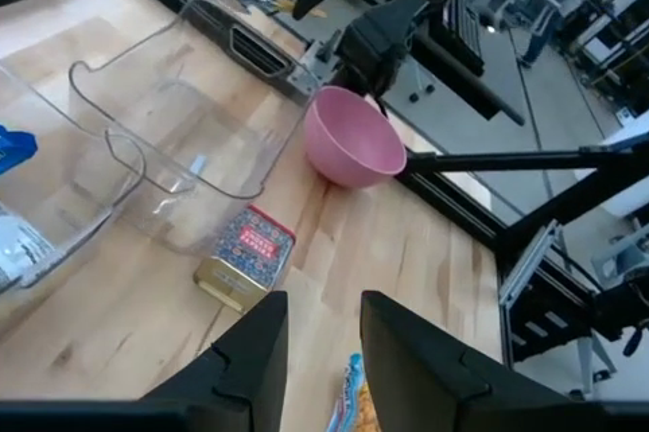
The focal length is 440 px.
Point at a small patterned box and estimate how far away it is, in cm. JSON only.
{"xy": [237, 275], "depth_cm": 36.9}
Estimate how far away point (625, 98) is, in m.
4.490
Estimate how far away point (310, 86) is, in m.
0.652
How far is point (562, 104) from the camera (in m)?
4.770
